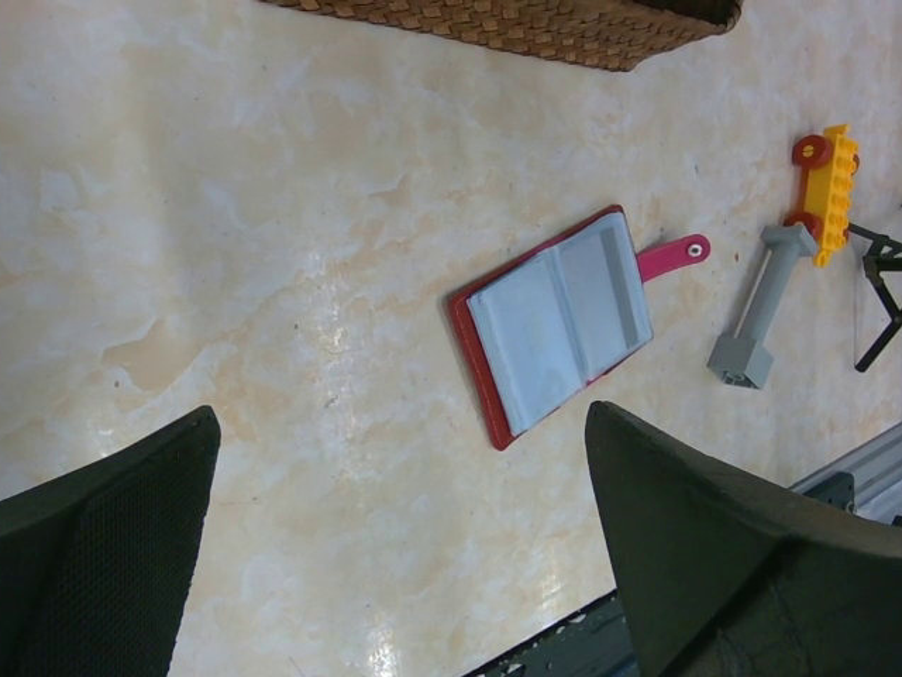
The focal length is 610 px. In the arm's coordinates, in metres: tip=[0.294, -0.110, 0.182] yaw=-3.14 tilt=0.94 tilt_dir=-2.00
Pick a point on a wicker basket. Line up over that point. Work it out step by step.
Wicker basket: pixel (601, 34)
Where the gripper would land: (231, 363)
Error right in the image ~ 0.192 m
Error up in the image ~ 0.182 m
Image right, in the arm's axes = (cos(yaw), sin(yaw)) = (cos(-3.14), sin(-3.14)) = (-1.000, -0.002)
Image up, in the arm's axes = (-sin(yaw), cos(yaw)) = (0.002, -1.000)
Move = error right * image right + error up * image up = 0.192 * (-1.000, -0.002) + 0.182 * (0.002, -1.000) = (-0.192, -0.182) m
New position = tip + move = (0.294, -0.110) + (-0.192, -0.182) = (0.102, -0.292) m
Distance to move = sqrt((-0.192)**2 + (-0.182)**2) = 0.265 m
Already lined up (within 0.02 m)? 0.265 >= 0.02, so no
